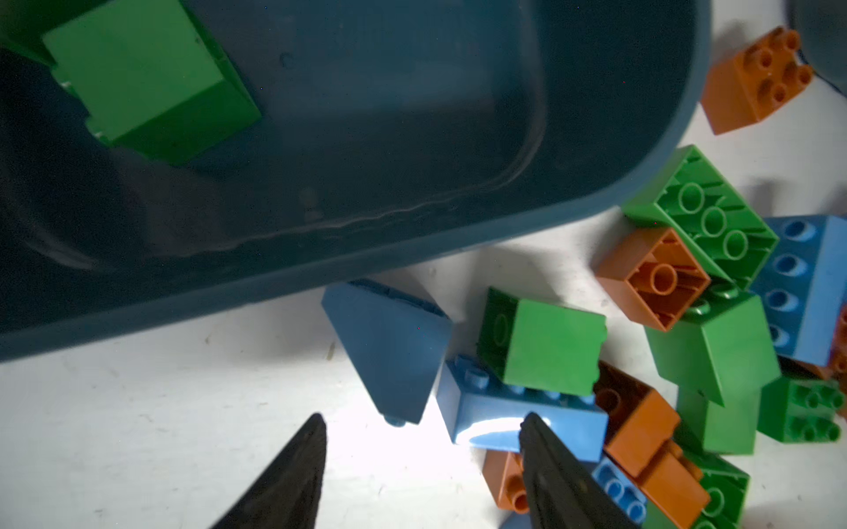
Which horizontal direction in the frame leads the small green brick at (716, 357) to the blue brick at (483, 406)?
left
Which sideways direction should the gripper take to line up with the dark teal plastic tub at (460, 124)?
right
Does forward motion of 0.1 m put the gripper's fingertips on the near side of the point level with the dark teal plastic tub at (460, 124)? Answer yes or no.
no
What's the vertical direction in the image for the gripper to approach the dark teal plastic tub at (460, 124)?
up
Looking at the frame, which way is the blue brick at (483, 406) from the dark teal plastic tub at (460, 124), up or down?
down
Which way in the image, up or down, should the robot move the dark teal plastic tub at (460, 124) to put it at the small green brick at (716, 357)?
down
